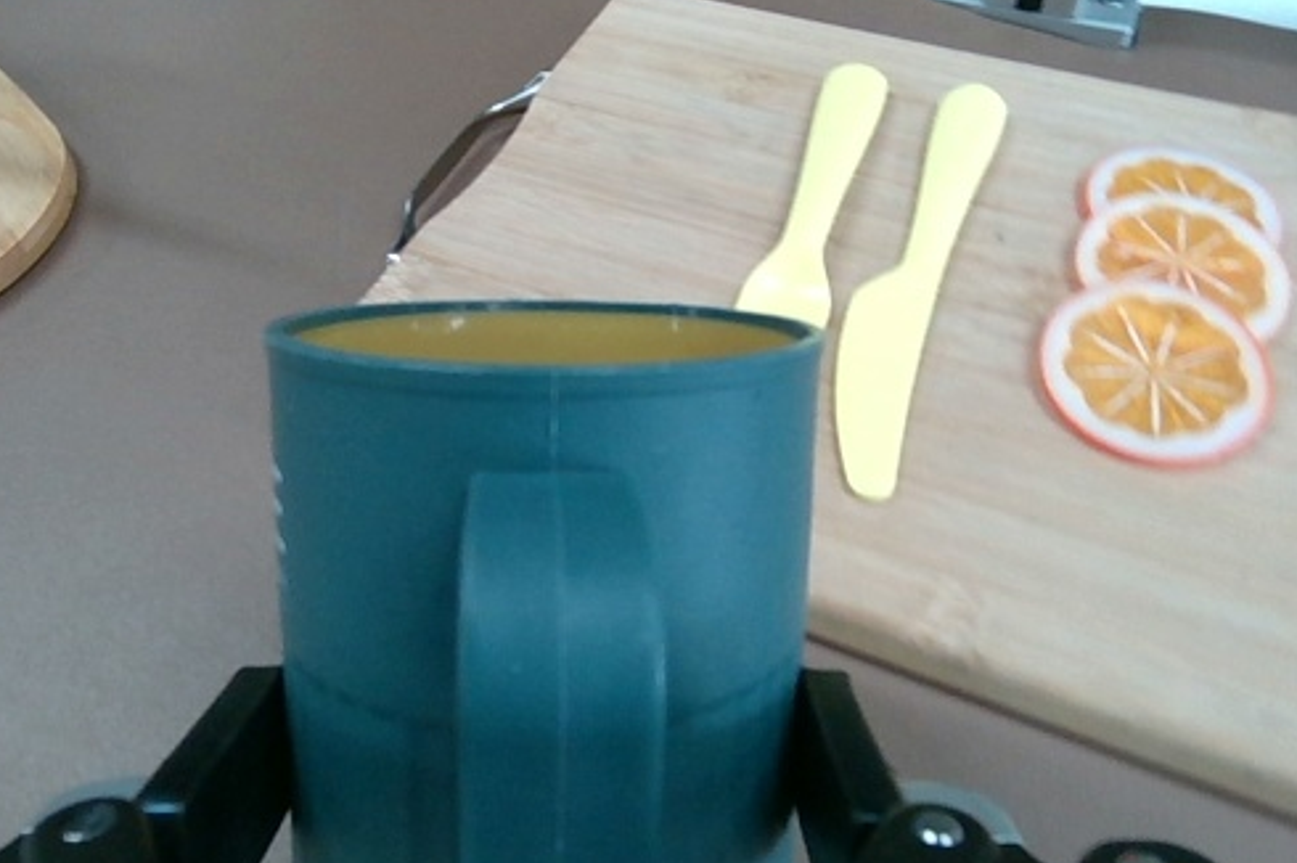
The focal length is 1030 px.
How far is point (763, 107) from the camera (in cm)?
36.4
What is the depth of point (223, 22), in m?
0.454
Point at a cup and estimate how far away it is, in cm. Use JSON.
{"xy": [549, 559], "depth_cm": 9.9}
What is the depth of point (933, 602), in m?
0.239
